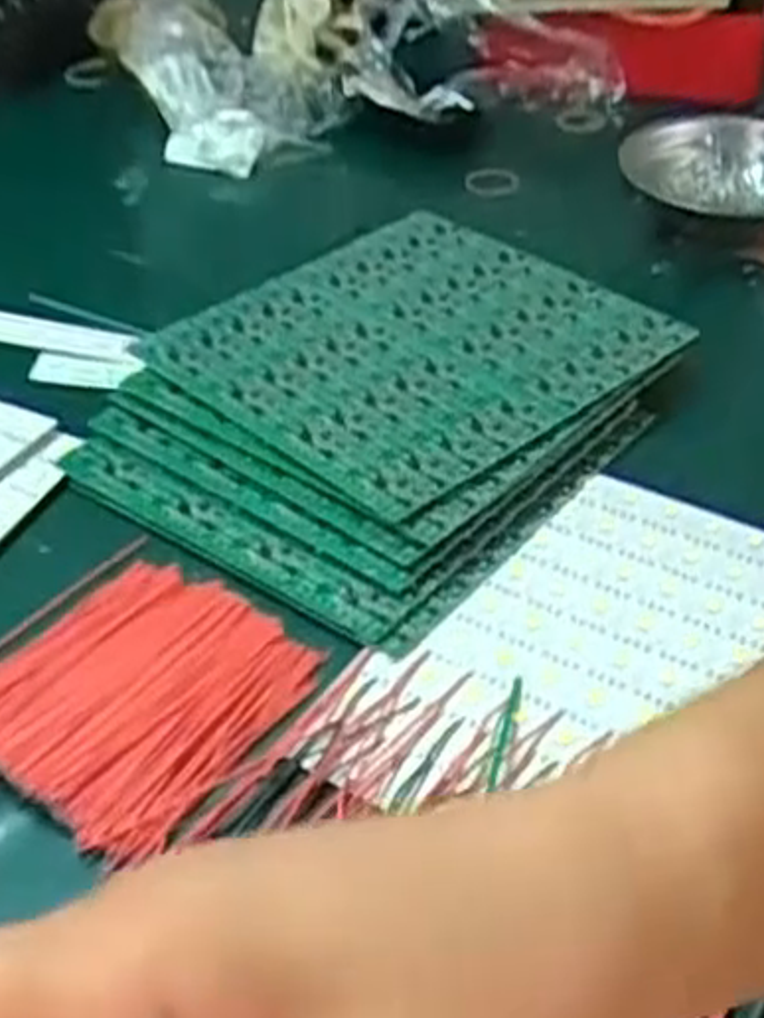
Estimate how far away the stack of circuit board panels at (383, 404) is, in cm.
65.1
